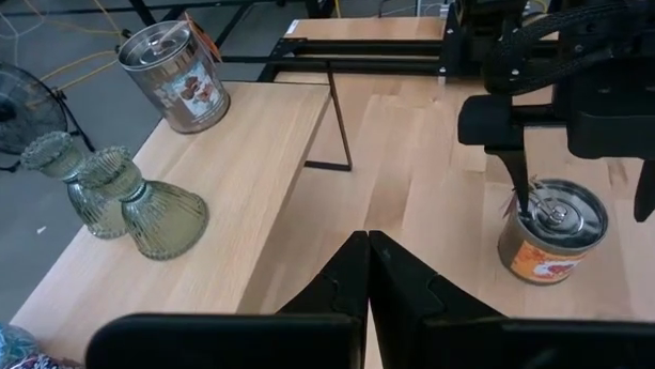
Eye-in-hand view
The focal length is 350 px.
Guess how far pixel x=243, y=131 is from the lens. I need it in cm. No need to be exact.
38cm
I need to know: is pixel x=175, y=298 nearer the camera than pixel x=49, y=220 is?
yes
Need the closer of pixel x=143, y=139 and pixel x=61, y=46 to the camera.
pixel x=143, y=139
